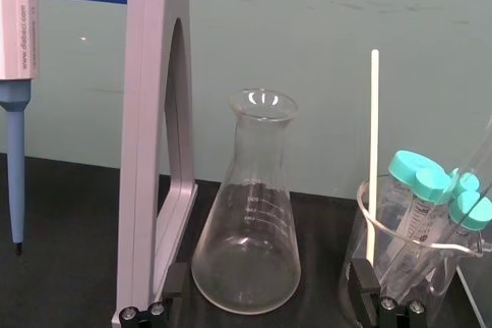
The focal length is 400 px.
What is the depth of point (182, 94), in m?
0.31
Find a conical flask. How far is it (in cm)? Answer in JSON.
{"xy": [246, 258], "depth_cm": 26.9}
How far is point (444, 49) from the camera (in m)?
0.59
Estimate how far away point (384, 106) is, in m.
0.64
